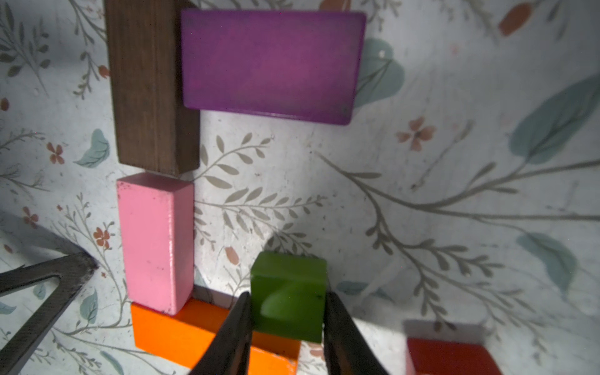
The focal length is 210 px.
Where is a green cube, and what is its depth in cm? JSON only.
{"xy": [288, 278], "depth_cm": 8.1}
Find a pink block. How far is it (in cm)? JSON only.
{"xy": [152, 240], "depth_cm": 9.4}
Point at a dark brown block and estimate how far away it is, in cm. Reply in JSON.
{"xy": [149, 87], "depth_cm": 7.7}
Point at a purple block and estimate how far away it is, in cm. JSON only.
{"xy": [272, 65], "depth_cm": 6.6}
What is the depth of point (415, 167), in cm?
7.6
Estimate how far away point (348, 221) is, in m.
0.086
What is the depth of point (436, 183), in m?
0.076
